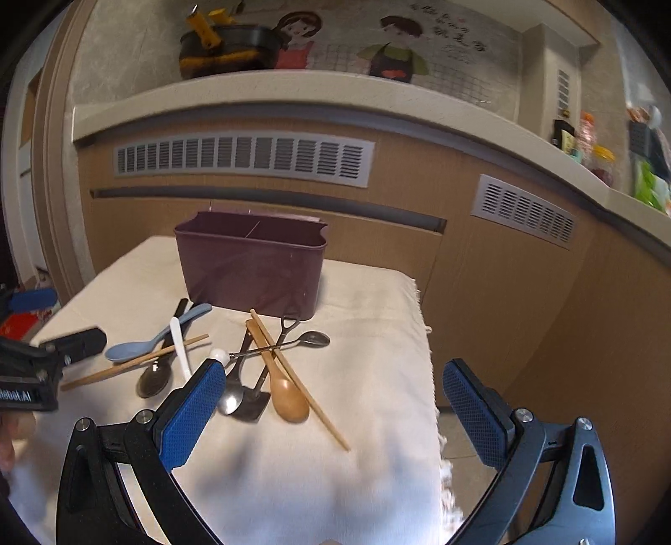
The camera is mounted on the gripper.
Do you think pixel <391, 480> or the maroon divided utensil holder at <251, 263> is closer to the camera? Pixel <391, 480>
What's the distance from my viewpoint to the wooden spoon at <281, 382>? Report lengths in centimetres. 22.9 centimetres
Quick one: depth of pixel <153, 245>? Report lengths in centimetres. 43.5 centimetres
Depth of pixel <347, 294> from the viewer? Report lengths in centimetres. 38.1 centimetres
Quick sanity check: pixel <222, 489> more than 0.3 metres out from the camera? No
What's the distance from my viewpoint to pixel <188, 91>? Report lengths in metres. 0.303 metres
